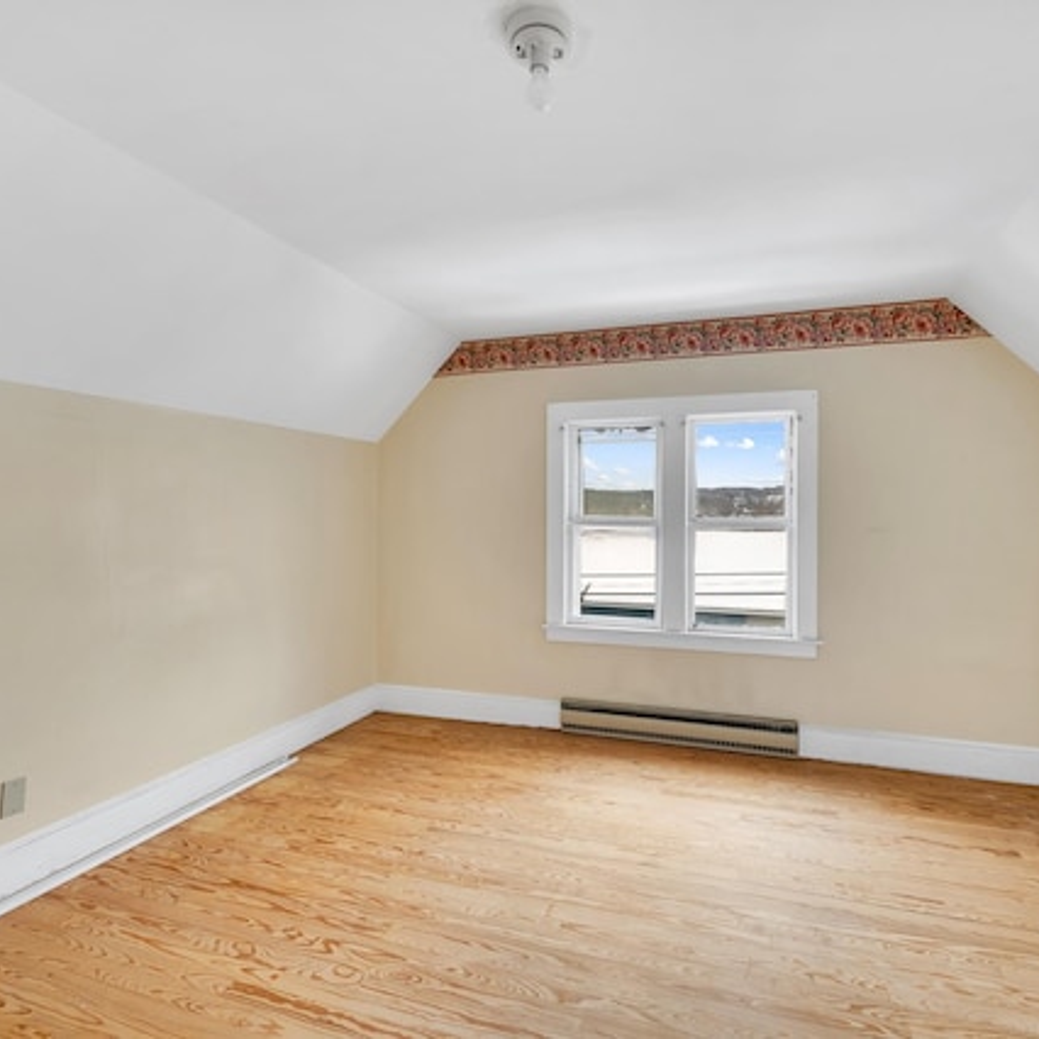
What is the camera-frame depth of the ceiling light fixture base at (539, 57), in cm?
153.2
